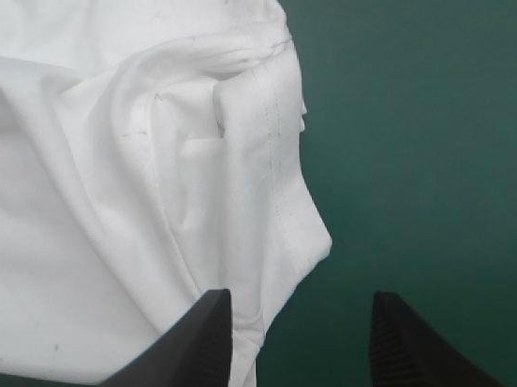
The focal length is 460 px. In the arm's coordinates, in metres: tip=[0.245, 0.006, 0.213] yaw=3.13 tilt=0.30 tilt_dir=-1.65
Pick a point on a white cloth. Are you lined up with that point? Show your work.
White cloth: pixel (152, 191)
Where the gripper would land: (292, 249)
Error right in the picture ≈ -0.068 m
Error up in the picture ≈ 0.029 m
Picture right, in the arm's axes = (cos(yaw), sin(yaw)) = (cos(3.13), sin(3.13)) = (-1.000, 0.012)
Picture up, in the arm's axes = (-sin(yaw), cos(yaw)) = (-0.012, -1.000)
Move = error right * picture right + error up * picture up = -0.068 * (-1.000, 0.012) + 0.029 * (-0.012, -1.000) = (0.068, -0.030) m
Goal = tip + move = (0.245, 0.006) + (0.068, -0.030) = (0.313, -0.024) m
Distance to move = sqrt(0.068^2 + (-0.030)^2) = 0.074 m
Lined up (within 0.02 m)? 0.074 >= 0.02, so no
